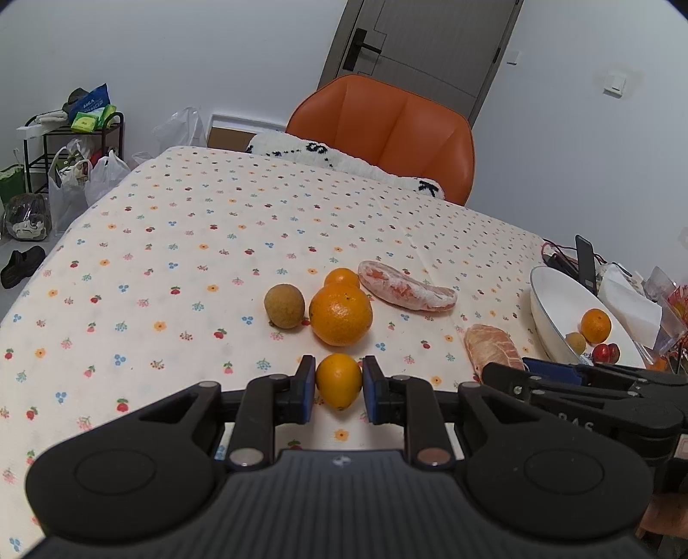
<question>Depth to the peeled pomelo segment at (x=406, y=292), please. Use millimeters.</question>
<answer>239 mm</answer>
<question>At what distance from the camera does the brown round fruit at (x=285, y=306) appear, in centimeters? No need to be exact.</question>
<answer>19 cm</answer>
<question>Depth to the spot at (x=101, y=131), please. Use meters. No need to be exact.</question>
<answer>1.09 m</answer>
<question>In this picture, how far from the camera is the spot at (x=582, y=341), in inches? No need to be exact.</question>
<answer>10 in</answer>
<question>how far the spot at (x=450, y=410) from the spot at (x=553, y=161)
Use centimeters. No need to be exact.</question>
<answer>139 cm</answer>
